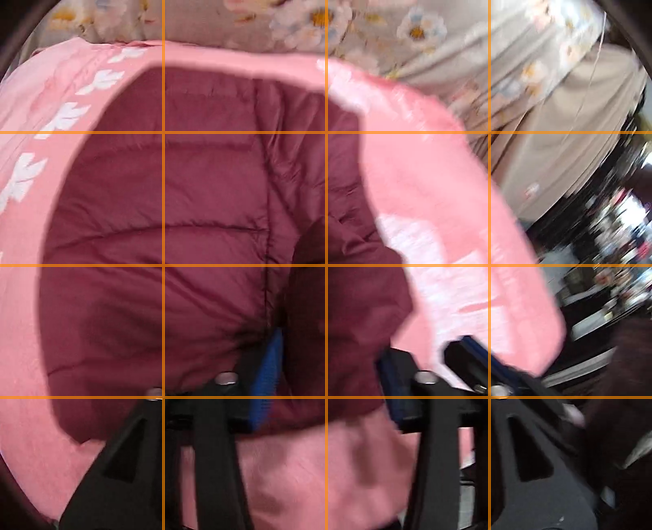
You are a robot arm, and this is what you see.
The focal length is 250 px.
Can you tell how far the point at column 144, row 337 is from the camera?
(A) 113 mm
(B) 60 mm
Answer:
A
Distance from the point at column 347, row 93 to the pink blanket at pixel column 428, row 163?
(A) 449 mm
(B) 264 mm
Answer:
B
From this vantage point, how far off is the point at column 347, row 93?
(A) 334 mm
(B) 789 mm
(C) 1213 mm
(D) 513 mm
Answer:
D
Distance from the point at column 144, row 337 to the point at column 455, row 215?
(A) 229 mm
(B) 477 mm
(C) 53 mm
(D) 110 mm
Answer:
B
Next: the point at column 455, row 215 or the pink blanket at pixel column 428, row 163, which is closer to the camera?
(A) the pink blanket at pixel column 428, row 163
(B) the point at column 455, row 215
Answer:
B
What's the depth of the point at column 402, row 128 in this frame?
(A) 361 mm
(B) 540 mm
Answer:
B
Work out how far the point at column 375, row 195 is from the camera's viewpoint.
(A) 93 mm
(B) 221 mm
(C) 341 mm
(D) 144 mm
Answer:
C
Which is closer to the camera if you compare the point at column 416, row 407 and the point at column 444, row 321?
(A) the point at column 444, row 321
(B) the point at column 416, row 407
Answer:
B
